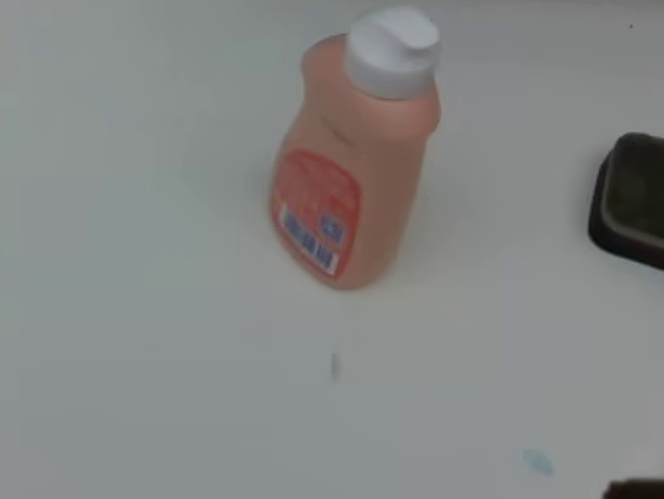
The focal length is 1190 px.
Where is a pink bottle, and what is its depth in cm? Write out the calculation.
Position in the image: (357, 160)
Endpoints: (292, 126), (422, 161)
Apparent span = √((422 − 292)² + (161 − 126)²) = 135 px
True span ≈ 4.5 cm
Depth = focal length × true span ÷ apparent span = 1190 × 4.5 ÷ 135 = 39.7 cm
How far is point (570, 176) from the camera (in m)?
0.464
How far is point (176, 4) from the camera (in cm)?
50.4
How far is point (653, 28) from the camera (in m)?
0.515
